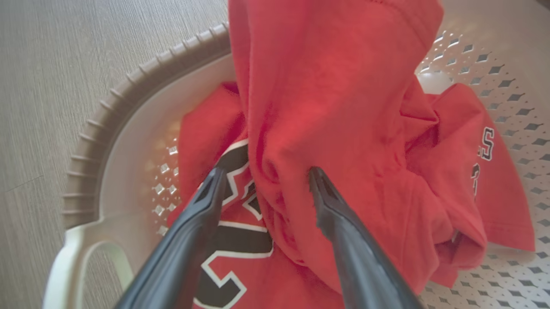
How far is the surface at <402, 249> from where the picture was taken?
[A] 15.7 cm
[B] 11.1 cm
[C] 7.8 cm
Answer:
[B]
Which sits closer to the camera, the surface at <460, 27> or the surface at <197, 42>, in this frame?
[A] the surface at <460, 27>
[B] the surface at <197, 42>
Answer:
[B]
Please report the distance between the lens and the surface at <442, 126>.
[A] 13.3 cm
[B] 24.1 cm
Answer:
[A]
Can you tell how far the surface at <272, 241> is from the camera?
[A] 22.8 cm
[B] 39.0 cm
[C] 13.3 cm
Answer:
[C]
